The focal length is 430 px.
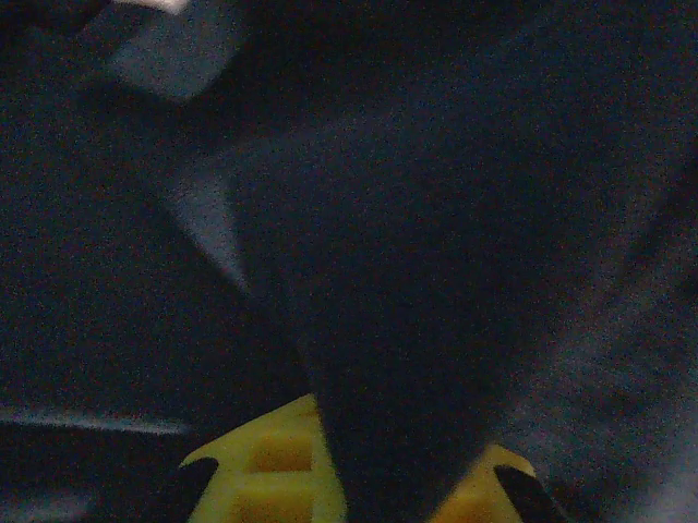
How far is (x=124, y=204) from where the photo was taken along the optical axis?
0.173 metres

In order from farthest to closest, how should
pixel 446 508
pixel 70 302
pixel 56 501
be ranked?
1. pixel 70 302
2. pixel 56 501
3. pixel 446 508

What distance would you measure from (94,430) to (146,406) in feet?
0.060

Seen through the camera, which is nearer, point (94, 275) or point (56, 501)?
point (56, 501)

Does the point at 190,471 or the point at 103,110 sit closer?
the point at 190,471

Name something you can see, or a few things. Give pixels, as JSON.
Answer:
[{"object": "black t-shirt", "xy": [436, 251]}]

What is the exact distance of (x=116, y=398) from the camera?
5.97 inches

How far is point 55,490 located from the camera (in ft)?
0.457

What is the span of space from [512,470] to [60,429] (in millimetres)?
153

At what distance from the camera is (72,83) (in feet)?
0.587

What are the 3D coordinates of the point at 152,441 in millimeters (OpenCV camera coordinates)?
(-69, 63, 147)

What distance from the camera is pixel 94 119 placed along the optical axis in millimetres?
178

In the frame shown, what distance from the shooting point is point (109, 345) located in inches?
6.18

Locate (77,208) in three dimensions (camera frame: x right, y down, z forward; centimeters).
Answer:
(-10.9, -2.1, 17.0)

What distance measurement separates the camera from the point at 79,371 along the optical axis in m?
0.153

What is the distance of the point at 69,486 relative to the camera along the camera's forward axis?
14.0 cm

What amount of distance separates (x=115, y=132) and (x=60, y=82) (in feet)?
0.107

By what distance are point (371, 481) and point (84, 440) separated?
0.433 feet
